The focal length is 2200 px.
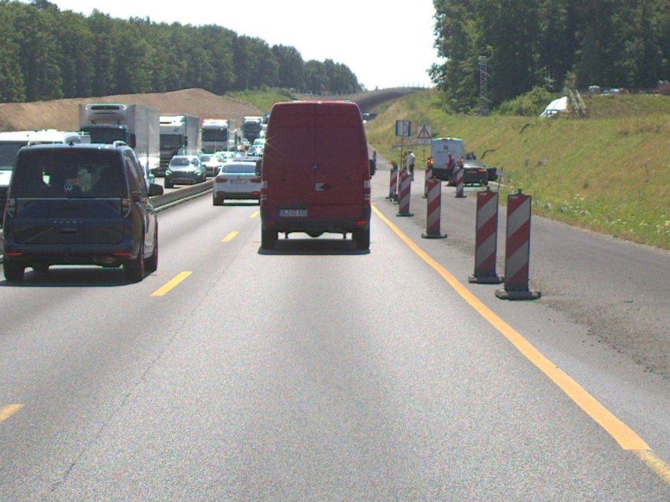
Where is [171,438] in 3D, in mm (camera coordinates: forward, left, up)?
(12509, 925, -1057)

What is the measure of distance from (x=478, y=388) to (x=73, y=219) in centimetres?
1285

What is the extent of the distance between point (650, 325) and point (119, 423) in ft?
30.7

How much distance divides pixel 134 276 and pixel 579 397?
1554 centimetres

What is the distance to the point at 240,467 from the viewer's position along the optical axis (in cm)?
1130

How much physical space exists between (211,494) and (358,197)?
2755cm

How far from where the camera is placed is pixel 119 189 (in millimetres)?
27751

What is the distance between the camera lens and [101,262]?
27.7 metres

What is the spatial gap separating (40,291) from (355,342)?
26.4 ft

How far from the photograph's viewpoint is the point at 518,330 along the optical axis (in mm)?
20516

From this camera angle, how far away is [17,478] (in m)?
11.0

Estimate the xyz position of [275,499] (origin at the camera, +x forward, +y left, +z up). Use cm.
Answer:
(1018, 28, -114)

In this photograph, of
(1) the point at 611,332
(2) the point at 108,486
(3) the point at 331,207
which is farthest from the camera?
(3) the point at 331,207

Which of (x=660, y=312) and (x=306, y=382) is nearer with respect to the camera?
(x=306, y=382)

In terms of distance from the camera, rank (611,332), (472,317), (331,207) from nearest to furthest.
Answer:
(611,332) → (472,317) → (331,207)

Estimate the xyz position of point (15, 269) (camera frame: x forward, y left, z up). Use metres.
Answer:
(27.93, 4.05, -0.24)

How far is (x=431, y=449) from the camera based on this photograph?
12083mm

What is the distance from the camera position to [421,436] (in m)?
12.7

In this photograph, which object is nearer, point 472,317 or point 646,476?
point 646,476

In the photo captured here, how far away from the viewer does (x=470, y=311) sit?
23.5 meters

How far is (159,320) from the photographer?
21882 millimetres

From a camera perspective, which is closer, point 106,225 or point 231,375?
point 231,375

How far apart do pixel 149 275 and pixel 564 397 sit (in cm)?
1366
